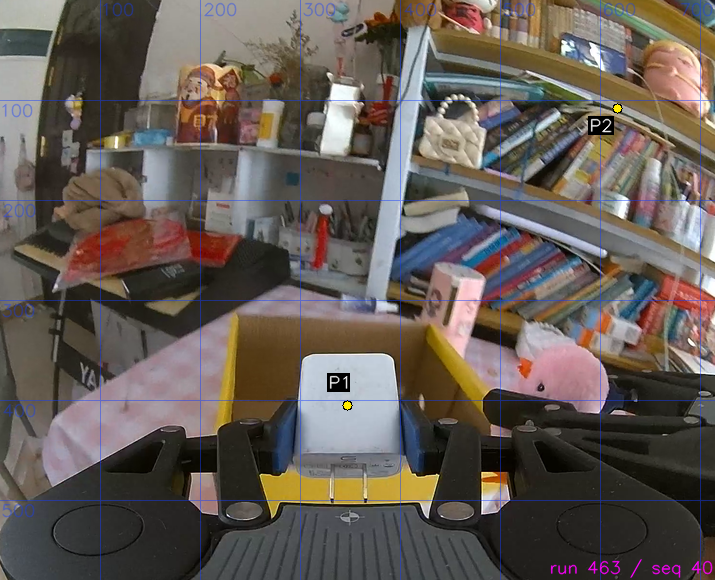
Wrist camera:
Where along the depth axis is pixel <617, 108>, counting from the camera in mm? 560 mm.
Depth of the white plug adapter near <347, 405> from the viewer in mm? 132 mm.
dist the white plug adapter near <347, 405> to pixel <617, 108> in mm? 846 mm.
